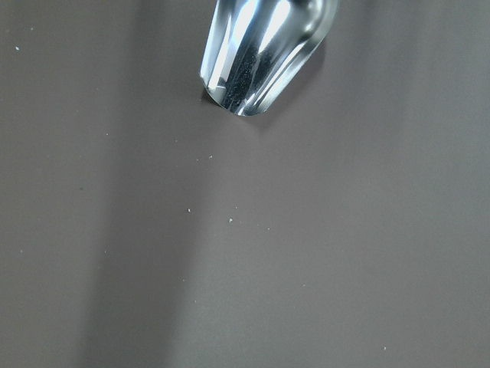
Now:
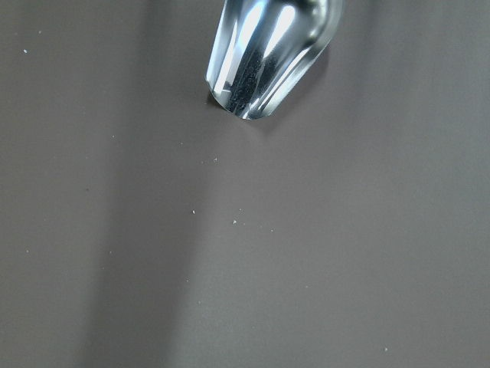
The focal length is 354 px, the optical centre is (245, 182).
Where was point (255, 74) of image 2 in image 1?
[250, 70]
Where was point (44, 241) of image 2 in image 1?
[37, 241]
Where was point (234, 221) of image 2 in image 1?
[230, 220]
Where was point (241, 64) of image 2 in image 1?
[236, 59]
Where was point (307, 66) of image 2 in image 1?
[303, 61]
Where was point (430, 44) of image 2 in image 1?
[428, 38]
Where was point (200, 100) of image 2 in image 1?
[195, 96]
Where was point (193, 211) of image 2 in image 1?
[188, 210]
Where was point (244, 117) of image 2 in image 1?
[239, 114]
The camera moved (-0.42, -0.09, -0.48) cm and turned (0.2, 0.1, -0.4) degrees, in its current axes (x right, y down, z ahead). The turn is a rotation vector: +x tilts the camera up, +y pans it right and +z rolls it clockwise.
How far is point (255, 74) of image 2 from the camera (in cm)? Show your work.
In image 1: (250, 70)
Lens distortion: small
Without the rotation = (250, 70) rotated by (-0.2, -0.1, 0.4) degrees = (250, 71)
Parallax in x = 250 - 255 = -5 px, too small to triangulate
Depth ≈ 31.5 cm
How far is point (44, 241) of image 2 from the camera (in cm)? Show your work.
In image 1: (37, 241)
Lens distortion: small
Without the rotation = (37, 241) rotated by (-0.2, -0.1, 0.4) degrees = (36, 241)
Parallax in x = 36 - 44 = -8 px, too small to triangulate
Depth ≈ 34.5 cm
